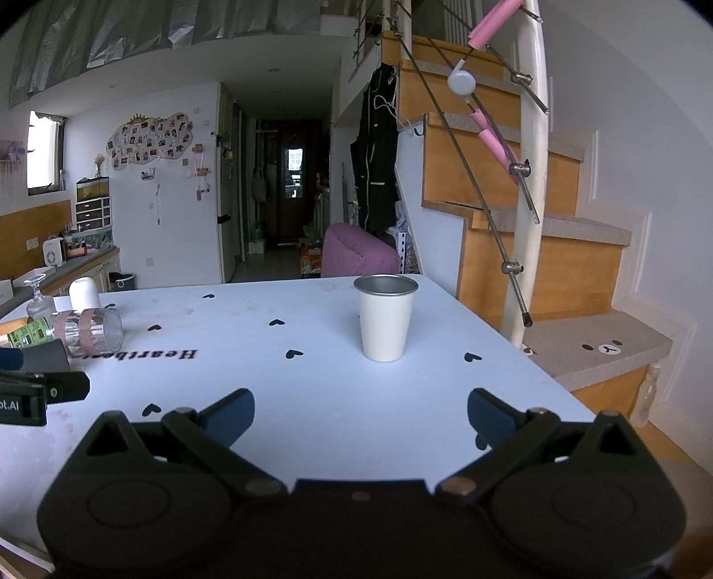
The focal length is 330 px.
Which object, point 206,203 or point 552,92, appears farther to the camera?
point 206,203

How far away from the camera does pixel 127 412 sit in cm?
29.2

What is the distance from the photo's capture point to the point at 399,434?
0.302m

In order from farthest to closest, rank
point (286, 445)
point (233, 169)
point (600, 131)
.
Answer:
point (233, 169)
point (600, 131)
point (286, 445)

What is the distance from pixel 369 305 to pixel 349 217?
226.7 cm

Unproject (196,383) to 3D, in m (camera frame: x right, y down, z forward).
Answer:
(-0.204, 0.090, 0.361)

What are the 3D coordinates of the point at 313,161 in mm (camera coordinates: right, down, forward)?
(-683, -2002, 4129)

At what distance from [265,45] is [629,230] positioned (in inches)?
87.78

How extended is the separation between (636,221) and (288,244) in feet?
13.652

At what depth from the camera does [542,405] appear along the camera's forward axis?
0.334 meters

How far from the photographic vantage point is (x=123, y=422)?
0.067 meters

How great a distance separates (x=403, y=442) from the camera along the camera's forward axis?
11.52 inches

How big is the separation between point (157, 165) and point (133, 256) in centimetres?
85.3

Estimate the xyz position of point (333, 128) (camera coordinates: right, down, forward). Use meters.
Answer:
(-0.260, -1.536, 2.515)

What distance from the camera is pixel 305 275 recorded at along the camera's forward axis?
8.967 feet

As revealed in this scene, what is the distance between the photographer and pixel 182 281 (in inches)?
105.38

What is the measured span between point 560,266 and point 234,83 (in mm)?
2911

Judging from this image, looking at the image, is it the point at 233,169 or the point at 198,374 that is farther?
the point at 233,169

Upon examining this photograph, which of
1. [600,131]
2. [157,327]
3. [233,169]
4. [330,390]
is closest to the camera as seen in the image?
[330,390]

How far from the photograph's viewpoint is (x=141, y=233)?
2.425 metres

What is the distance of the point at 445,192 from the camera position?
0.788 m

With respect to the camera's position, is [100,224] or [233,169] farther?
[233,169]

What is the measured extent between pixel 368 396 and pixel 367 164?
1.007 m
